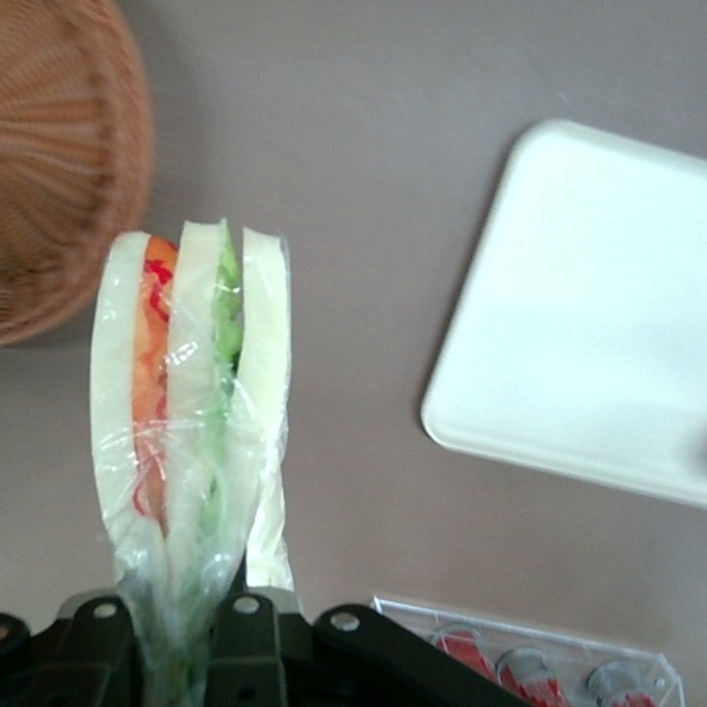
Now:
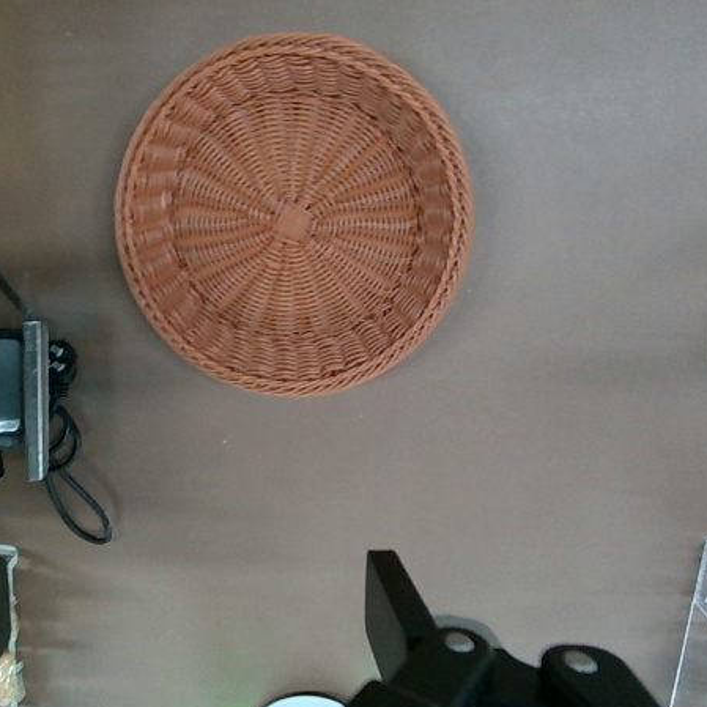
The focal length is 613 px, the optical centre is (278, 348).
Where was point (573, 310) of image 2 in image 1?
hidden
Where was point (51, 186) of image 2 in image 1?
out of view
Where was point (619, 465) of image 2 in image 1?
[299, 502]
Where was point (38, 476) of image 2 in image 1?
out of view
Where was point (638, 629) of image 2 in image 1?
hidden
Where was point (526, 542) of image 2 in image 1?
hidden
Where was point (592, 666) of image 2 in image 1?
on the gripper
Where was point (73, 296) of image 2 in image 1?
out of view
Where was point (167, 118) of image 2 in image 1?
out of view
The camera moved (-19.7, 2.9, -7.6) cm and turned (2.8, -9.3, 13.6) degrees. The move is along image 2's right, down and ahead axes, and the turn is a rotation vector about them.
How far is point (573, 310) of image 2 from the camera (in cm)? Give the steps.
Match in image 1: hidden, so can't triangulate
Depth by eye ≈ 55.7 cm
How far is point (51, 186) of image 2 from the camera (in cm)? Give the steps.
Match in image 1: out of view, so can't triangulate
Depth by eye ≈ 55.9 cm
